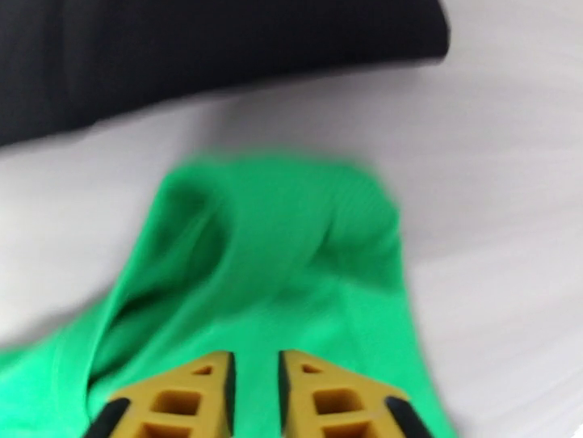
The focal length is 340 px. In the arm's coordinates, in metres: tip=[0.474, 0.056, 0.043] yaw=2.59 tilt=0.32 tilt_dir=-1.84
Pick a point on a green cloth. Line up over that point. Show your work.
Green cloth: at (263, 254)
Where the gripper would land: (273, 322)
Gap right in the image ≈ -0.002 m
Gap up in the image ≈ 0.027 m
Image right, in the arm's axes = (cos(yaw), sin(yaw)) = (cos(2.59), sin(2.59)) = (-0.852, 0.524)
Image up, in the arm's axes = (-sin(yaw), cos(yaw)) = (-0.524, -0.852)
Move = gap right · image right + gap up · image up = -0.002 · (-0.852, 0.524) + 0.027 · (-0.524, -0.852) = (-0.012, -0.024) m
Goal = tip + move = (0.474, 0.056) + (-0.012, -0.024) = (0.462, 0.032) m
Distance to move = √((-0.012)² + (-0.024)²) = 0.027 m
Lined up before the move (within 0.02 m)? 0.027 ≥ 0.02, so no
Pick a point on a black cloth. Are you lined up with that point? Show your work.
Black cloth: at (64, 37)
Where the gripper would land: (273, 322)
Gap right in the image ≈ -0.058 m
Gap up in the image ≈ 0.096 m
Image right, in the arm's axes = (cos(yaw), sin(yaw)) = (cos(2.59), sin(2.59)) = (-0.852, 0.524)
Image up, in the arm's axes = (-sin(yaw), cos(yaw)) = (-0.524, -0.852)
Move = gap right · image right + gap up · image up = -0.058 · (-0.852, 0.524) + 0.096 · (-0.524, -0.852) = (-0.001, -0.112) m
Goal = tip + move = (0.474, 0.056) + (-0.001, -0.112) = (0.473, -0.056) m
Distance to move = √((-0.001)² + (-0.112)²) = 0.112 m
Lined up (within 0.02 m)? 0.112 ≥ 0.02, so no
